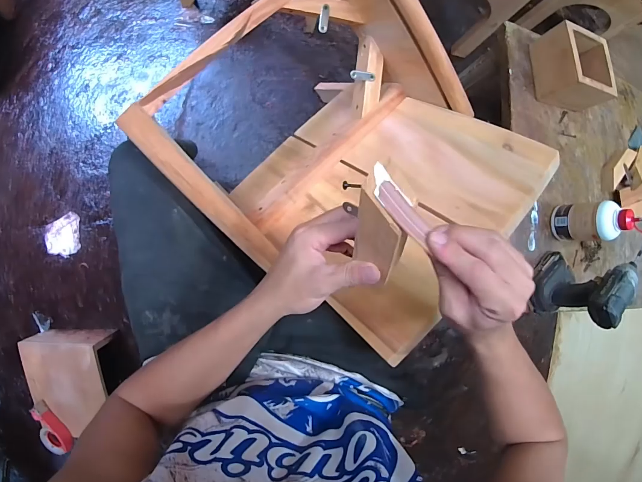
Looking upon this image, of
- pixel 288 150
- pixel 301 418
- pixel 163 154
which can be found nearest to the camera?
pixel 301 418

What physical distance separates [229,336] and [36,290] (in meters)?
1.118

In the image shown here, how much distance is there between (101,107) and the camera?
101.7 cm

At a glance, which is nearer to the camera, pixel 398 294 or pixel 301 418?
pixel 301 418

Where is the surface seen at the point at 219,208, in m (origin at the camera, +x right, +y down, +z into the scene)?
(-0.132, -0.041, 0.465)

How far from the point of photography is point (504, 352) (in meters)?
0.315

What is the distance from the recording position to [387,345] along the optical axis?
17.54 inches

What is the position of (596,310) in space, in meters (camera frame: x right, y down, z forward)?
(0.412, 0.114, 0.436)

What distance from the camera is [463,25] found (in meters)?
1.252

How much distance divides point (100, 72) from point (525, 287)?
1.338 meters

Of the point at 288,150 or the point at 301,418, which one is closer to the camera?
the point at 301,418

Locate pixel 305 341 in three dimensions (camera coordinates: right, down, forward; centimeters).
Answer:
(-2.1, 14.3, 51.4)

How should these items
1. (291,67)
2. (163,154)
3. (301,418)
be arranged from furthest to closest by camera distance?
1. (291,67)
2. (163,154)
3. (301,418)

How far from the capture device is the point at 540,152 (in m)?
0.483

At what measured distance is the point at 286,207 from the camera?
0.663 m

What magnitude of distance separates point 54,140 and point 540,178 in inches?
54.38

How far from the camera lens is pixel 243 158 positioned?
1.073 m

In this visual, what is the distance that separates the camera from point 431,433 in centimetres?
118.4

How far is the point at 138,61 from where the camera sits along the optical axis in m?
1.028

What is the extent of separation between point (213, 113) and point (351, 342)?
834mm

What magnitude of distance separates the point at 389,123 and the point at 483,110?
2.218ft

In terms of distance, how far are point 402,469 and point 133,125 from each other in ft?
1.557
